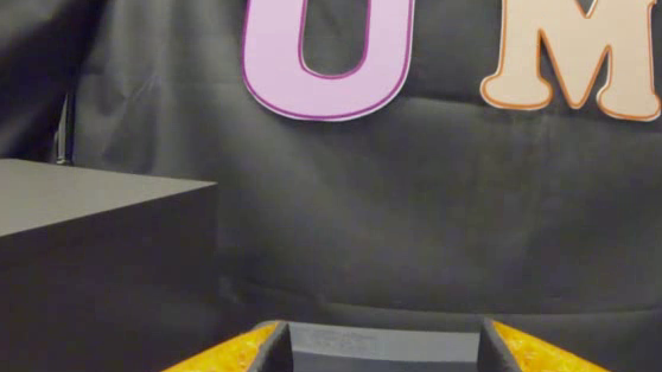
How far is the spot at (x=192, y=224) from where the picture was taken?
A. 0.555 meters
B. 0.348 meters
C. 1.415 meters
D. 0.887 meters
B
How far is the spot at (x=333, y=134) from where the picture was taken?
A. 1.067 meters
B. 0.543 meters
B
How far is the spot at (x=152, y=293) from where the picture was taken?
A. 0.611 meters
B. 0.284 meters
B
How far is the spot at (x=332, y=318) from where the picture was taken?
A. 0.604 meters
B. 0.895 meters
A
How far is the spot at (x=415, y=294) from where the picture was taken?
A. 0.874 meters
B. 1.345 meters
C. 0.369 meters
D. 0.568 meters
D
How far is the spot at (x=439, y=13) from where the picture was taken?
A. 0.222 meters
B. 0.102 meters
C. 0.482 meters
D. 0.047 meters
C
